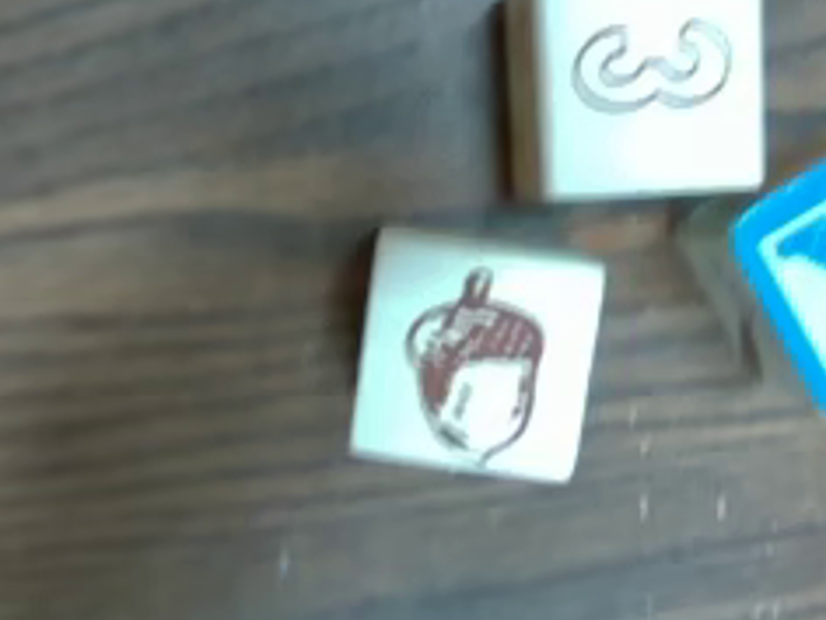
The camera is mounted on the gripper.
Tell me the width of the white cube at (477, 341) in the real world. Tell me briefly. Roughly 29 millimetres.
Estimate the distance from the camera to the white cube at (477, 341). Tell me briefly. 149 millimetres.
